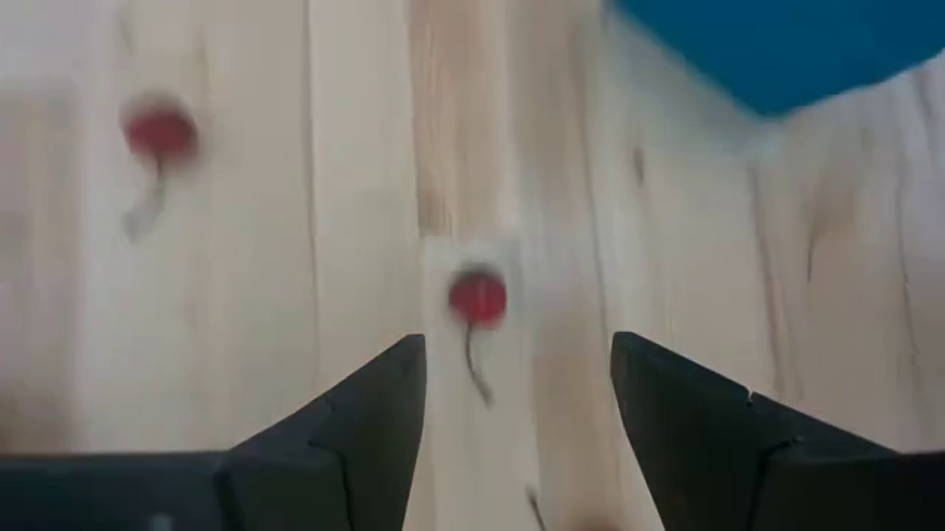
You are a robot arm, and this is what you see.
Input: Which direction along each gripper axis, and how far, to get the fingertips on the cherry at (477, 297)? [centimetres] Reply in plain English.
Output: Go 0.9 centimetres left, 2.2 centimetres down and 7.8 centimetres forward.
